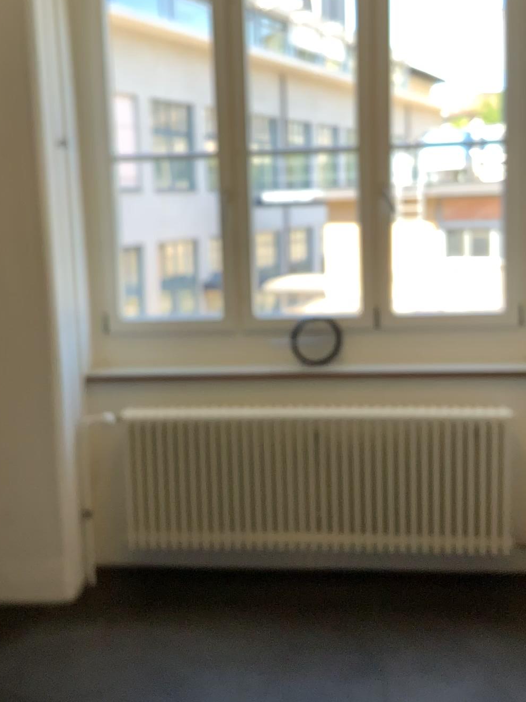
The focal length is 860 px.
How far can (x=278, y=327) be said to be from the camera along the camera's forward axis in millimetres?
3907

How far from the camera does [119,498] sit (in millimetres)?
3757

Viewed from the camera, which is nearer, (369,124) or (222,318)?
(369,124)

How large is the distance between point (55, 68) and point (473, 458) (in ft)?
7.91

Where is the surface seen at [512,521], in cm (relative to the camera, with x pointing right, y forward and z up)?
(106, 375, -72)

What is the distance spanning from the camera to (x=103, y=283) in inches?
153

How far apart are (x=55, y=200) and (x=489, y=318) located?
1945mm

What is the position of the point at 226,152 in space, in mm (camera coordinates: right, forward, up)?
(-159, 3749, 873)

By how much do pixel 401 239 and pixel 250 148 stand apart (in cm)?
77

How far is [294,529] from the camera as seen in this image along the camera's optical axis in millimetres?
3731

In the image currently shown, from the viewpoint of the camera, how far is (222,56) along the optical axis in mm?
3666

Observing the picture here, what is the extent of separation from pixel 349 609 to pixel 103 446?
1211 millimetres

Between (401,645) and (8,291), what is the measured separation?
1995mm

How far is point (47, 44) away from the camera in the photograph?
11.2 ft

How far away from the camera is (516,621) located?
333 cm

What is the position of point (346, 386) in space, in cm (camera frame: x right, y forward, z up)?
(36, 375, -15)

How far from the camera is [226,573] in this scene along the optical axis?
380 centimetres

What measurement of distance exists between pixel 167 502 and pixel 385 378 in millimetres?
1078

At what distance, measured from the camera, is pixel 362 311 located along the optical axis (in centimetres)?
385

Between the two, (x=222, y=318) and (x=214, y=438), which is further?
(x=222, y=318)
